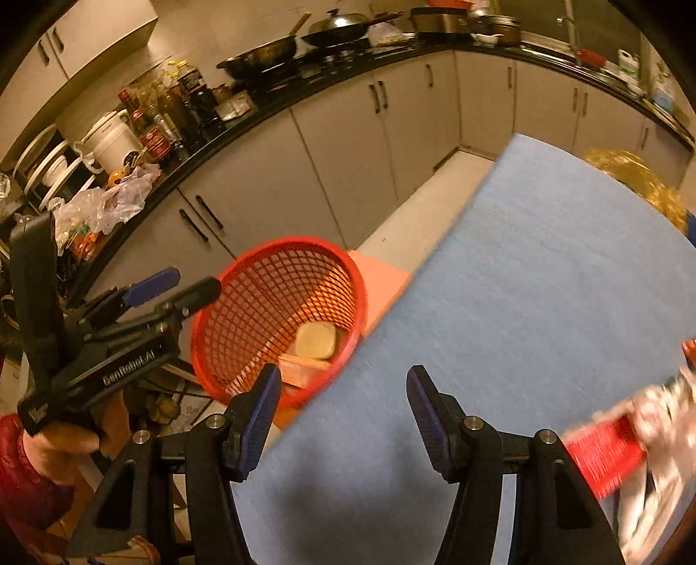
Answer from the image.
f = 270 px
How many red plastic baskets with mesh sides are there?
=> Just one
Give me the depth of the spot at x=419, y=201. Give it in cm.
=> 127.7
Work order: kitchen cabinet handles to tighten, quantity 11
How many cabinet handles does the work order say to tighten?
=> 11 handles
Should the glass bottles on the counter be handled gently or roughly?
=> Gently
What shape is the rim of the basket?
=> The rim of the basket is round.
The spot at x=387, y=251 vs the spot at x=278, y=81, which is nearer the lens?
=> spot at x=278, y=81
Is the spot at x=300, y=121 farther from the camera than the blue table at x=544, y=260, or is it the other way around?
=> spot at x=300, y=121
